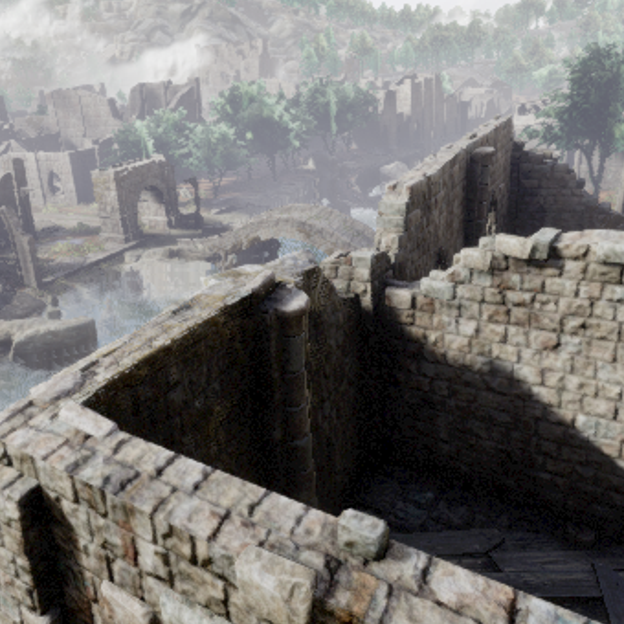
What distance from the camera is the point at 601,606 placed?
12.1 meters

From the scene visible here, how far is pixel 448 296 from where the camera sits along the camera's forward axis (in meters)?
13.3

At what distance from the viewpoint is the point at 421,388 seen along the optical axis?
1472 centimetres

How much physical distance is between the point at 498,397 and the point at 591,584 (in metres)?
3.83

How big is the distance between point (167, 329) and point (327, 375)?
557cm

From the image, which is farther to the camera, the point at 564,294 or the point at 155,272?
the point at 155,272

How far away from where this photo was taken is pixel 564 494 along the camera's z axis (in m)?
14.1

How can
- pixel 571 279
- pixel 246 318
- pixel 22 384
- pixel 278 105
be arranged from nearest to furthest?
pixel 246 318
pixel 571 279
pixel 22 384
pixel 278 105

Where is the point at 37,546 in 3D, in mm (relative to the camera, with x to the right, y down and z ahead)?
(-2775, 2334, 5795)

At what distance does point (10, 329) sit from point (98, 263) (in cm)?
1498

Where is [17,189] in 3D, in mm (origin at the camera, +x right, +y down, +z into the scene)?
(-26240, -10893, 48784)

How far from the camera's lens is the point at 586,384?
12917mm

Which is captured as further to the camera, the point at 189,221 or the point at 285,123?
the point at 285,123

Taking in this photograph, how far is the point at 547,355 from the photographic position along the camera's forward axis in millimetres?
13043

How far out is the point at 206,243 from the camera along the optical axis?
4662 cm

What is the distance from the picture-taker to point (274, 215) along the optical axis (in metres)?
47.5

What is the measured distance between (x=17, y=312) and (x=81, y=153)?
1336 inches

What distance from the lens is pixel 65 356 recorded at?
3079 centimetres

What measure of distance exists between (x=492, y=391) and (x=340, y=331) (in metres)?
3.70

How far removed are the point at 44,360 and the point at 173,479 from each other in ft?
93.5

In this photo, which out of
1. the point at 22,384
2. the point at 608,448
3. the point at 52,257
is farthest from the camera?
the point at 52,257

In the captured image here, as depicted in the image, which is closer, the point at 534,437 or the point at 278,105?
the point at 534,437

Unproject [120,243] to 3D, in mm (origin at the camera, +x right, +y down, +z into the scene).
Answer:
(-16269, -5882, 47558)
